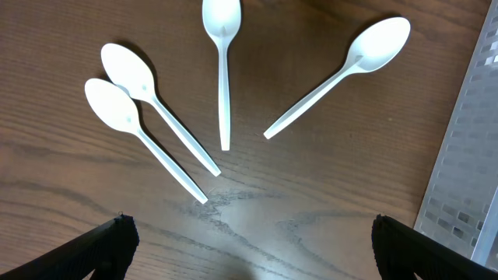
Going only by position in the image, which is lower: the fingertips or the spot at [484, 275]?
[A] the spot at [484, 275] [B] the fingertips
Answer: [A]
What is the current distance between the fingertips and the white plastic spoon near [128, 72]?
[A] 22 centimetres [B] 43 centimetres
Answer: [A]
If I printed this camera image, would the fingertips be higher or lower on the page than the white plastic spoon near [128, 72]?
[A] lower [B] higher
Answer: [A]
